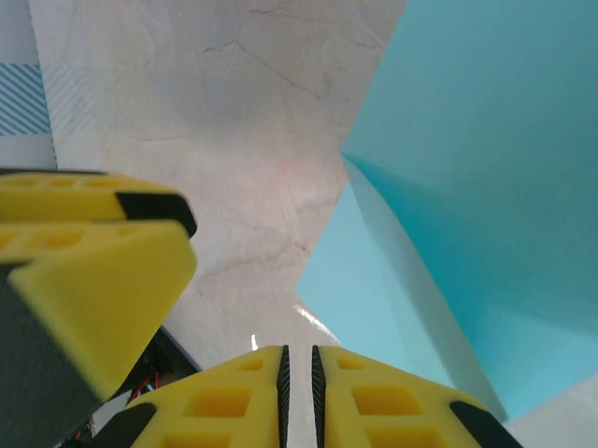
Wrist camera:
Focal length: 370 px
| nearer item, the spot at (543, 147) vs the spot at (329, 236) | spot at (543, 147) |
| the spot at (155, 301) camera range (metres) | 0.090 |
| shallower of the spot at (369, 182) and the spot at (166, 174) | spot at (369, 182) |
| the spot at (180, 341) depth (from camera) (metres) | 0.312 |
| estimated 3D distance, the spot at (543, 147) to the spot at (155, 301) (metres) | 0.108 |
